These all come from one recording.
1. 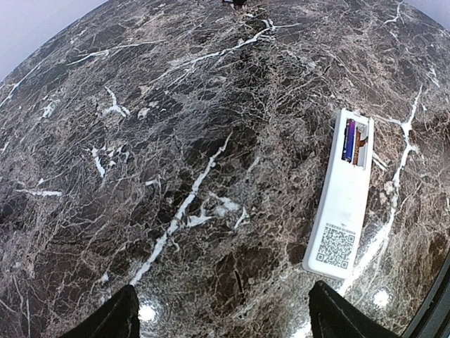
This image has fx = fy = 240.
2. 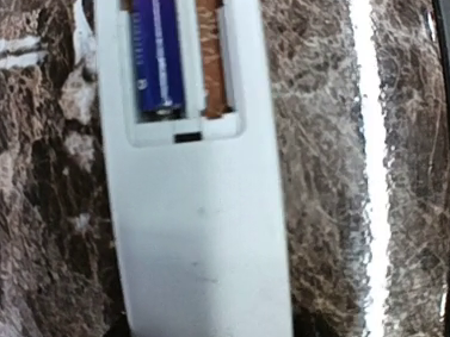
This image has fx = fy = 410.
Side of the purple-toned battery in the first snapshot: right.
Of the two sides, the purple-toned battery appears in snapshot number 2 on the left.
